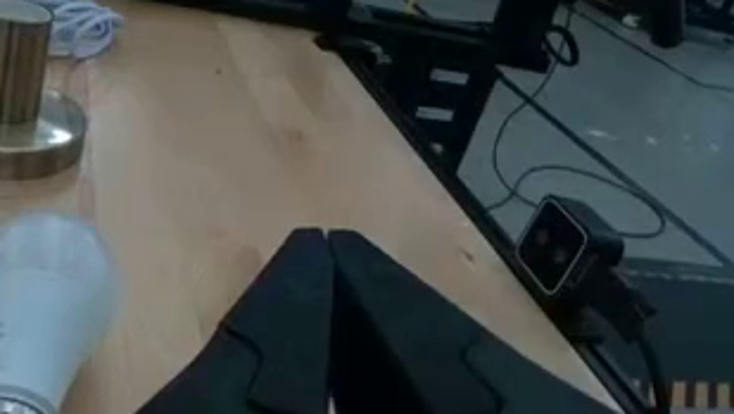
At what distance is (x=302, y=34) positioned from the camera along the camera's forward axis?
774 mm

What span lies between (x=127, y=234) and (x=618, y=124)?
3328 mm

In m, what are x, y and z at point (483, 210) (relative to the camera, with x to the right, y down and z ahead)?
(0.076, 0.001, 0.541)

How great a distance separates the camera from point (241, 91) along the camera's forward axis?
23.73 inches

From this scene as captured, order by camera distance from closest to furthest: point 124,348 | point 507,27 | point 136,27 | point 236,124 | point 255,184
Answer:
point 124,348
point 255,184
point 236,124
point 136,27
point 507,27

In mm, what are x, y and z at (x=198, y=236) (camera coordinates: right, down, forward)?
(-93, 16, 415)

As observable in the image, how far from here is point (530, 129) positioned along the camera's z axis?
303.0 centimetres

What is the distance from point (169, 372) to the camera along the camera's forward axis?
12.87 inches

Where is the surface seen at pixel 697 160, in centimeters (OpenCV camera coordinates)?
(134.5, -20.3, 339.7)

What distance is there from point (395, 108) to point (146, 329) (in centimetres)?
36.6

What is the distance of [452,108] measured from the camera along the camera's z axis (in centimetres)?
89.6

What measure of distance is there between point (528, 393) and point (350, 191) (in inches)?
18.00

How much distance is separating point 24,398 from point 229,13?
0.564 m

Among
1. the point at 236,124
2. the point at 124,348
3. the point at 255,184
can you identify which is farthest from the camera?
the point at 236,124

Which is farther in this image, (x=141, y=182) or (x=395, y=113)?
(x=395, y=113)

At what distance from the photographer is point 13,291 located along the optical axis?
27.5cm

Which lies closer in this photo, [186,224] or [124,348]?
[124,348]

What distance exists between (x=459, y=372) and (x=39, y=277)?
0.251 m

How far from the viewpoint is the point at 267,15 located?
77.2cm

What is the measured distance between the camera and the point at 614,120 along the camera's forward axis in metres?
3.532

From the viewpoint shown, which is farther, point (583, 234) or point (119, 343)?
point (583, 234)

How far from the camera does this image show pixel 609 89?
3901mm

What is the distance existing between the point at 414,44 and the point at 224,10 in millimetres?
215
